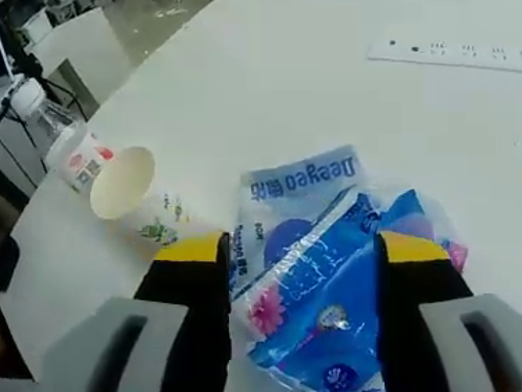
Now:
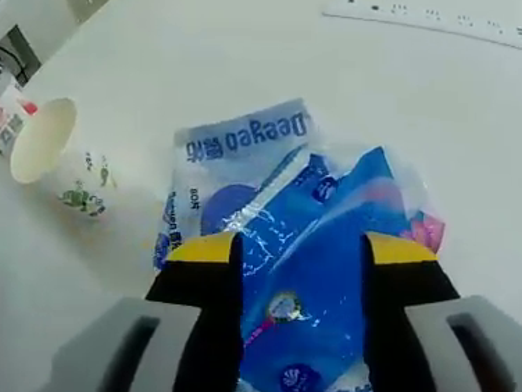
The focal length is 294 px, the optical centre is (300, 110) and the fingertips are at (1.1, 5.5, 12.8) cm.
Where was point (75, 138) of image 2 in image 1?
[156, 184]
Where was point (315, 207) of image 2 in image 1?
[361, 237]
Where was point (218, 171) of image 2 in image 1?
[280, 208]
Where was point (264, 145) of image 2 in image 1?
[319, 185]
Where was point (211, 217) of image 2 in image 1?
[273, 246]
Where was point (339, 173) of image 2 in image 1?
[381, 209]
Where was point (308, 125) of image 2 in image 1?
[357, 168]
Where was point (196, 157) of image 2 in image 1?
[259, 196]
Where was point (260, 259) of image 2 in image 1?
[314, 280]
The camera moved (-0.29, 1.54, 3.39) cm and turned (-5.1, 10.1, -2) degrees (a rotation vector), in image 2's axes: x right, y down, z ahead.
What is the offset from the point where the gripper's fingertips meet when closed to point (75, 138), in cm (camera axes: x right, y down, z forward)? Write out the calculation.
Same point in image 1: (156, 184)
Lens distortion: too large to triangulate
Depth by eye ≈ 14.0 cm
Right of the camera ≈ -13.7 cm
Down from the camera ≈ 1.7 cm
From the fingertips = (right, down, depth) - fingertips = (-13.7, 1.7, 14.0) - (1.1, 5.5, 12.8) = (-14.8, -3.8, 1.2) cm
Between the fingers? no
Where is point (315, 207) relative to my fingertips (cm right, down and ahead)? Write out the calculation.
Same point in image 1: (361, 237)
Lens distortion: too large to triangulate
Depth by eye ≈ 15.3 cm
Right of the camera ≈ 0.8 cm
Down from the camera ≈ 5.3 cm
From the fingertips = (right, down, depth) - fingertips = (0.8, 5.3, 15.3) - (1.1, 5.5, 12.8) = (-0.3, -0.2, 2.5) cm
Between the fingers? no
